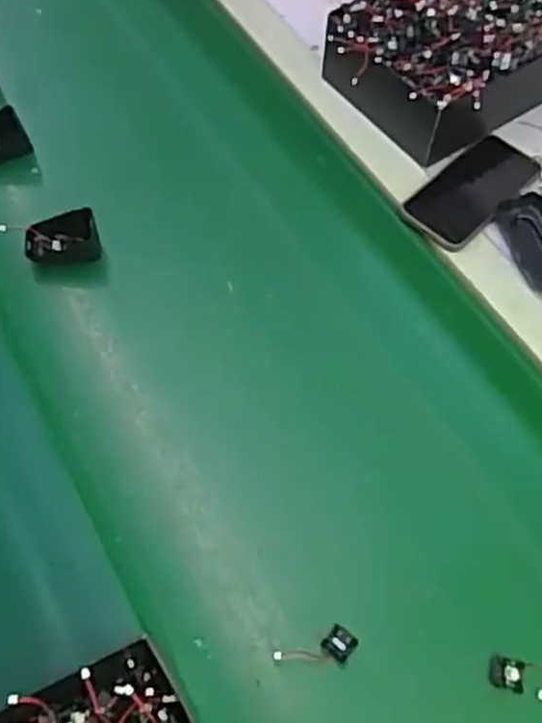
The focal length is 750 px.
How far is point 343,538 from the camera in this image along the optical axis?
1.964 feet

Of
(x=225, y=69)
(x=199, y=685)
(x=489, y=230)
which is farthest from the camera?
(x=225, y=69)

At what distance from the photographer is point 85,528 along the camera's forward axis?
60.2 cm

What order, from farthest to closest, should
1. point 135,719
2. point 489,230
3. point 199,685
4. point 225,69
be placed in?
point 225,69, point 489,230, point 199,685, point 135,719

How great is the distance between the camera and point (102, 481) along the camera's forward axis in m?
0.62

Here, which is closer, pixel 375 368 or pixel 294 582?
pixel 294 582

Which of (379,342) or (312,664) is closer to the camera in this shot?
(312,664)

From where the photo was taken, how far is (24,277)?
0.72m

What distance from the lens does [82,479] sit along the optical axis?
616mm

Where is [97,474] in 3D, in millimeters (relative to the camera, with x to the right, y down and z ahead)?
(-140, 91, 618)

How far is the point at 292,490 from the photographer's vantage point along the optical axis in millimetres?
624

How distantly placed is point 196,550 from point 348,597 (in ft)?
0.40

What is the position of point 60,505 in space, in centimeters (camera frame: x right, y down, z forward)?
(-16.7, 11.3, 60.8)

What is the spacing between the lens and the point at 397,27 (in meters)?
0.76

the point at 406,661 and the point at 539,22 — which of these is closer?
the point at 406,661

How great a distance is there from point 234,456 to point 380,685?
0.680 feet

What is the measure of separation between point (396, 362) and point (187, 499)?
0.722ft

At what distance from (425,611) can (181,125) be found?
2.035 feet

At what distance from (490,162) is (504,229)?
0.16 meters

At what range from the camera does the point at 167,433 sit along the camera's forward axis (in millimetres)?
648

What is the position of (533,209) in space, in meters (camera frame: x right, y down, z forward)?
(0.265, -0.154, 0.738)

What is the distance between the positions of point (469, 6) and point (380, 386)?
0.41m

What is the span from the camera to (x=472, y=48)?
0.74 meters
